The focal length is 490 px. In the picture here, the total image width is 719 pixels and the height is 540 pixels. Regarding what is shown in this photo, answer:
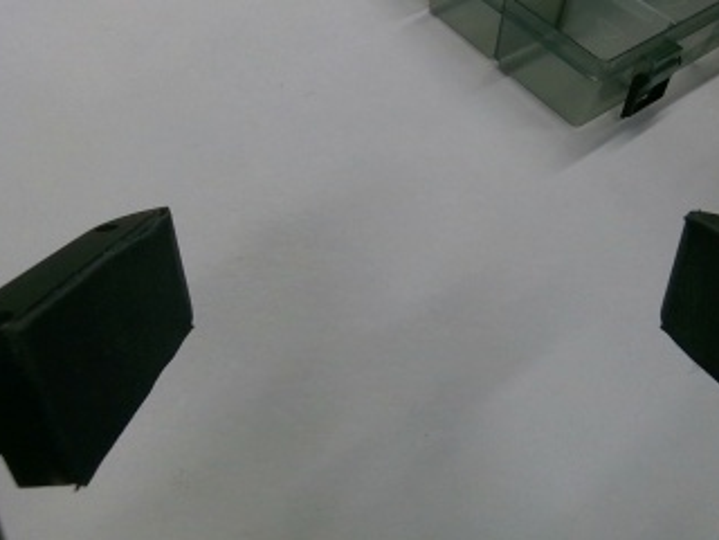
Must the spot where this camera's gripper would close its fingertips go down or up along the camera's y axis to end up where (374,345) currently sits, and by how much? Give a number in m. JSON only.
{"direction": "down", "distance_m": 0.034}

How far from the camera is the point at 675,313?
0.09m

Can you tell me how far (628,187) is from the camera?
0.22 m

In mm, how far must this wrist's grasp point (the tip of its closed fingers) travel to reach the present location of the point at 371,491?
99

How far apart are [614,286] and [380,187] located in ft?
0.37

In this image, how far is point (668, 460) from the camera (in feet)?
0.54

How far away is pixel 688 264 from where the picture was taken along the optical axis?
0.08m

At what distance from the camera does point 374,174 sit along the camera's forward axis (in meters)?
0.23

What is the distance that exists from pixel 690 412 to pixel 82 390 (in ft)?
0.63

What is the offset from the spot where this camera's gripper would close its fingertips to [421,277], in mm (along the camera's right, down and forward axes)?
(13, 8, 98)

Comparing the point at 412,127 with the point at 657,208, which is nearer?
the point at 657,208

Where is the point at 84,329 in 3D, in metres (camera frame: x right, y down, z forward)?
(-0.036, 0.008, 0.067)

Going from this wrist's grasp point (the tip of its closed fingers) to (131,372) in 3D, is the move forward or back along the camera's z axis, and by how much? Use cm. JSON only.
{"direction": "back", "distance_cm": 3.1}

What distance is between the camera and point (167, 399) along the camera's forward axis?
0.19 m

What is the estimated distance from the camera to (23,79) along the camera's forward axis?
28.1 centimetres

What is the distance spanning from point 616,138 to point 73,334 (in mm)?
251

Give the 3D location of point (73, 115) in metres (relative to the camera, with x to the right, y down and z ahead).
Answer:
(-0.149, -0.080, 0.265)

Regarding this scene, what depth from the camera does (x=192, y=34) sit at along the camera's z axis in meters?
0.29

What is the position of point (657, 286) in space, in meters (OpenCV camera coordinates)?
(0.126, 0.007, 0.196)

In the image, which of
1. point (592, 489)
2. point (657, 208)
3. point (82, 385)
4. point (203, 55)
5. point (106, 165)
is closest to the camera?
point (82, 385)

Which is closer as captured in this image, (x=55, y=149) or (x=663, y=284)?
(x=663, y=284)

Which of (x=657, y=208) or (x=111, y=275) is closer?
(x=111, y=275)

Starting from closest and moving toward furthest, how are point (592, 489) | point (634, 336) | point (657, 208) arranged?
1. point (592, 489)
2. point (634, 336)
3. point (657, 208)

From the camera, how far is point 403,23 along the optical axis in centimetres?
29.1

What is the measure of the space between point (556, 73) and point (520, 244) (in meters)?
0.09

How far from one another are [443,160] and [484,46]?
8.5 centimetres

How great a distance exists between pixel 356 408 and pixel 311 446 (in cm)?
2.0
